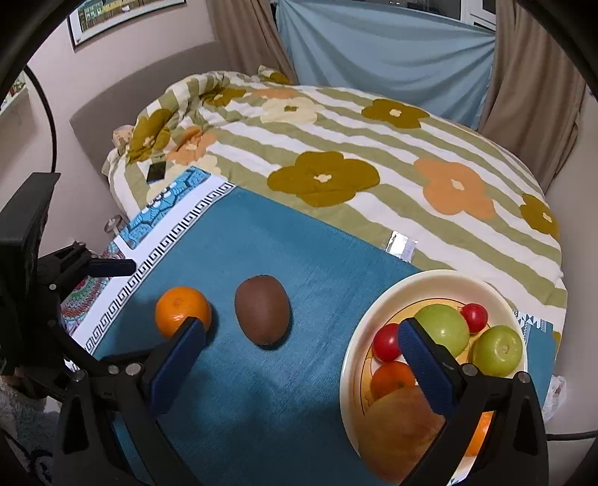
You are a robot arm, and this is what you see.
From the lens, the bowl at (356, 338) is about 17 centimetres away.
The camera sees the large tan-brown fruit at (401, 430) at a depth of 9 centimetres.
The large tan-brown fruit at (401, 430) lies at a distance from the bowl at (356, 338) of about 9 centimetres.
Checking point (437, 321) against point (152, 321), the one with less depth is point (437, 321).
Point (345, 280) and point (304, 188) differ in depth, and the closer of them is point (345, 280).
In camera coordinates, point (390, 75) has a depth of 94 centimetres.
The range from the camera to point (446, 211) is 51 centimetres.
